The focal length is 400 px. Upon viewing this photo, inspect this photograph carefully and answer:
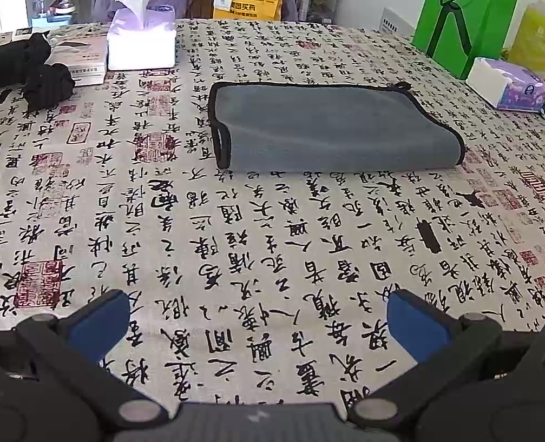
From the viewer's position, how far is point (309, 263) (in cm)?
34.0

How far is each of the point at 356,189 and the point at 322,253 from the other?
3.91 inches

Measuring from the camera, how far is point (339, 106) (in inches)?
19.99

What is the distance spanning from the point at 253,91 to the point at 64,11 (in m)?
2.742

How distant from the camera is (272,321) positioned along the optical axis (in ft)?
0.972

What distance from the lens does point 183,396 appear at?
24.6cm

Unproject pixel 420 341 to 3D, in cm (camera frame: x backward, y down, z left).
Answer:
(-11.0, 3.6, -4.4)

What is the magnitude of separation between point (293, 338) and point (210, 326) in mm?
61

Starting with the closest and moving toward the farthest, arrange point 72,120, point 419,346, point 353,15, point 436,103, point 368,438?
point 368,438 < point 419,346 < point 72,120 < point 436,103 < point 353,15

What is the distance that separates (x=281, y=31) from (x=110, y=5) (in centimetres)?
58.7

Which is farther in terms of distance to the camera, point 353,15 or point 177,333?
point 353,15

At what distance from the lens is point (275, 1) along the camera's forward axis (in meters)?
0.852

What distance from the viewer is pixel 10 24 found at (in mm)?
2166

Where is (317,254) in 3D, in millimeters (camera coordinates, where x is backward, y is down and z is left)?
(-347, 29, -39)

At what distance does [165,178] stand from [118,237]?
0.086 meters

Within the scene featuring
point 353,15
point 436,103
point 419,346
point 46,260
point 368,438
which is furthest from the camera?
point 353,15

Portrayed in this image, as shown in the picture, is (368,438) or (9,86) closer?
(368,438)

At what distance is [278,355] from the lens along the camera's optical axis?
278 millimetres

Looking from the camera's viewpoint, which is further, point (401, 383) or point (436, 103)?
point (436, 103)

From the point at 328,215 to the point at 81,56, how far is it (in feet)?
1.407

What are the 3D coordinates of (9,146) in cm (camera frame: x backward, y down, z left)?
(-38.7, -8.1, 30.1)

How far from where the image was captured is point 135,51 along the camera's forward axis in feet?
1.703

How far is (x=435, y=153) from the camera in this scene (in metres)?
0.446
